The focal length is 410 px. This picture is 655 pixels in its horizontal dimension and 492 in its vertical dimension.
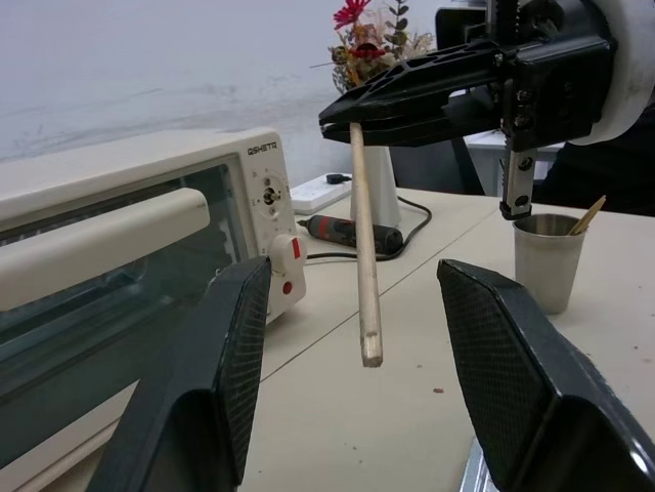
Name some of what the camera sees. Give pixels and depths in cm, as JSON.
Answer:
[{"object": "cup", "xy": [550, 259], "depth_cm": 35.5}]

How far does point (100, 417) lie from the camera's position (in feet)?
0.843

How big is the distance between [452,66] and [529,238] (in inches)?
10.06

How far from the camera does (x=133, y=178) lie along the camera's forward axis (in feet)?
0.796

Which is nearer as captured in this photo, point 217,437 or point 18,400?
point 217,437

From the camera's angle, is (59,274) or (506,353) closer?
(506,353)

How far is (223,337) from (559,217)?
1.290ft

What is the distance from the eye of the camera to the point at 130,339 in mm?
275

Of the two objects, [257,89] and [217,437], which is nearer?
[217,437]

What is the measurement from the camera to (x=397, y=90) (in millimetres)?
157

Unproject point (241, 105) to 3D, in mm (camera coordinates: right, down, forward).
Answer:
(-191, -330, 919)

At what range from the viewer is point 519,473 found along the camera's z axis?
0.066m

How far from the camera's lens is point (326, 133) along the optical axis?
17.6cm

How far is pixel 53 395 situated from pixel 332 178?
2.260ft

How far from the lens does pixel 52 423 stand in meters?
0.237

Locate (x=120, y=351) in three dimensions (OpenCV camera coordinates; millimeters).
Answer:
(-138, 69, 269)

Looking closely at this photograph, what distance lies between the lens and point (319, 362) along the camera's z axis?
14.28 inches

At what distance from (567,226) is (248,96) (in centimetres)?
76.5
